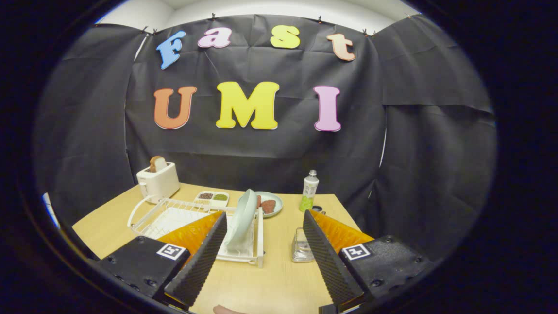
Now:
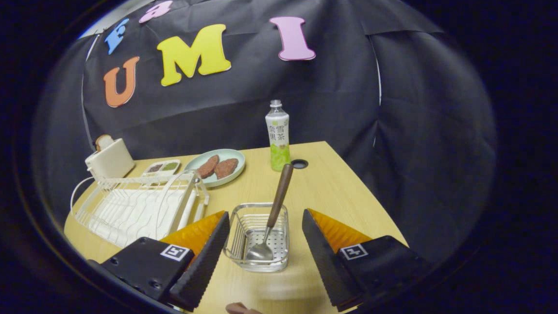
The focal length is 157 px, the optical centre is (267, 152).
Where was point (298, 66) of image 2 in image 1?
[326, 134]
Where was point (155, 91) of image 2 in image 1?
[209, 128]
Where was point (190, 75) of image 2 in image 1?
[243, 125]
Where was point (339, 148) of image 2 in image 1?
[342, 199]
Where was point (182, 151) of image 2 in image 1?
[220, 184]
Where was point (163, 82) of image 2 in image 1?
[218, 124]
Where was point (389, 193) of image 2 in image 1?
[374, 233]
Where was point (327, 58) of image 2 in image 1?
[348, 128]
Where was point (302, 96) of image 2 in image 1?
[324, 159]
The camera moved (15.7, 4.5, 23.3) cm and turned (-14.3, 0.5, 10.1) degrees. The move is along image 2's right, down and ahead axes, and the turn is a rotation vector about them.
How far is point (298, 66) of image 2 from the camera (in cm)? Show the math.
Same point in image 1: (326, 134)
Lens distortion: too large to triangulate
Depth ≈ 55.3 cm
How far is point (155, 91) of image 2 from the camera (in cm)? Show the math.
Same point in image 1: (209, 128)
Lens distortion: too large to triangulate
Depth ≈ 54.4 cm
